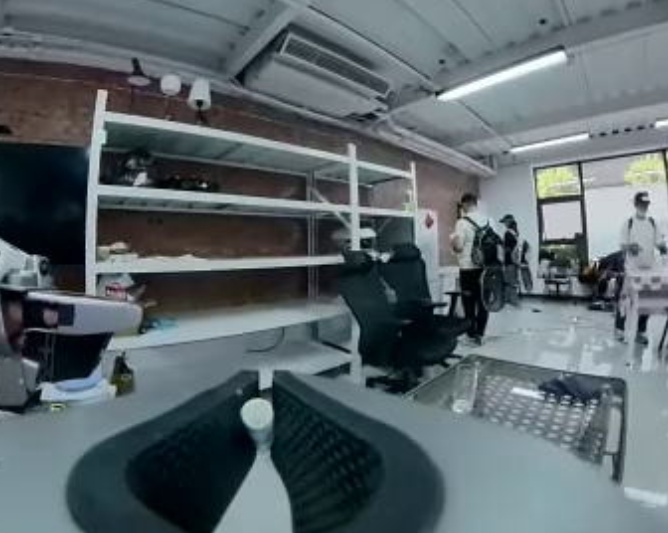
When pixel (46, 54) and pixel (360, 48) are compared by distance to the camera, the closer is pixel (46, 54).
The 3D distance between pixel (227, 297) and pixel (154, 343) comes to 1.04 m.
Pixel (154, 343) and pixel (162, 215) differ in depth, and the closer of them is pixel (154, 343).
Pixel (227, 297) appears at a camera distance of 2.51 m.
The distance between the lens and pixel (169, 174) is 2.08 m.
Measured from the camera, pixel (346, 166) is 2.62 m away.
